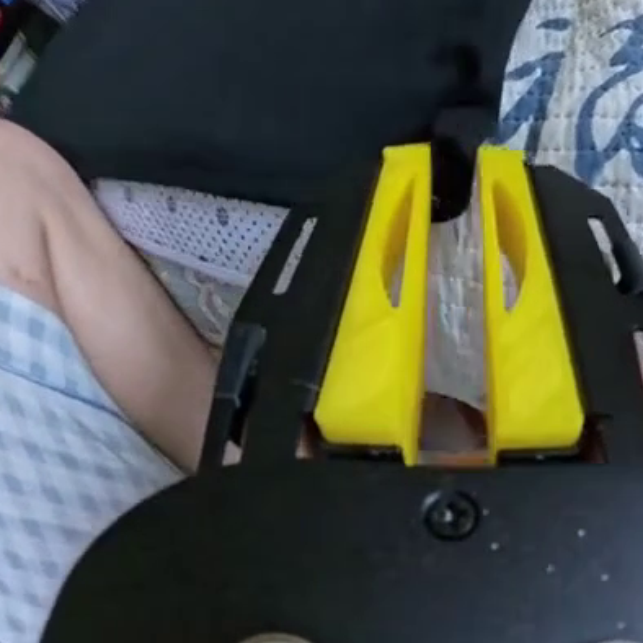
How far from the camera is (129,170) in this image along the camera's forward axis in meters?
0.285

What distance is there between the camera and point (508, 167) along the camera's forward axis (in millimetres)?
98

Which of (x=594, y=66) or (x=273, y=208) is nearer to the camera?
(x=594, y=66)

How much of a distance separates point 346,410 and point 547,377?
0.100 feet

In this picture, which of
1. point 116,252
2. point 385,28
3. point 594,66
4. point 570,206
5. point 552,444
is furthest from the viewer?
point 116,252

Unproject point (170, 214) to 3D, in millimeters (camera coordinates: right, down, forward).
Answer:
(-90, -57, 267)

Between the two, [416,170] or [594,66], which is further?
[594,66]

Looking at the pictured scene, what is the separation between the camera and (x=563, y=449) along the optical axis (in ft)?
0.202

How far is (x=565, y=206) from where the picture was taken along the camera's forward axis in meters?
0.084

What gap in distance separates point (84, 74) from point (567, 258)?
1.431ft

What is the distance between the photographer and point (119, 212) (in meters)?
0.301

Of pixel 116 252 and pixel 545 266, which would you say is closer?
pixel 545 266

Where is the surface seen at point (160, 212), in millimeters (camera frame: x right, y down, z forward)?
(-99, -59, 273)

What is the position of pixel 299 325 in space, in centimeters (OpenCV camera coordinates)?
(-0.4, 0.1, 8.2)

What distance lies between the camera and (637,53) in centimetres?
13.0

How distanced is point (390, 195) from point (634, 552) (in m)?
0.080

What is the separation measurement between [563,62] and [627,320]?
5.71 inches

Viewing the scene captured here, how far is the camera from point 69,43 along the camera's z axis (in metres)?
0.425

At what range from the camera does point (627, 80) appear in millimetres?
130

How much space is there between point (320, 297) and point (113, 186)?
278mm

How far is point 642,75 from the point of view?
0.417 ft

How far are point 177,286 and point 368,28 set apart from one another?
0.189 m

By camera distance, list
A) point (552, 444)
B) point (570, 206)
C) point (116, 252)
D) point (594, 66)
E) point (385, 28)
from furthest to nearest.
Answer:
point (116, 252) → point (385, 28) → point (594, 66) → point (570, 206) → point (552, 444)
